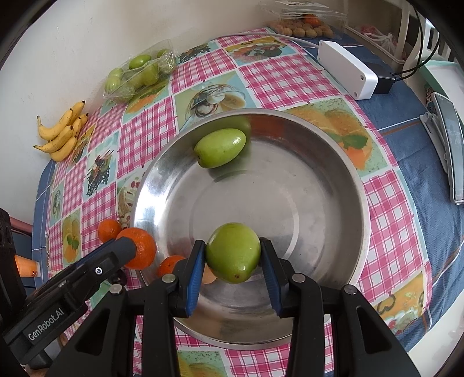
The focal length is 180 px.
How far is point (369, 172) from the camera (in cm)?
15.3
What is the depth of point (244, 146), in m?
0.196
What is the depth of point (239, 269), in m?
0.097
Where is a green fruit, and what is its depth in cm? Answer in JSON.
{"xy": [233, 253], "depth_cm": 9.9}
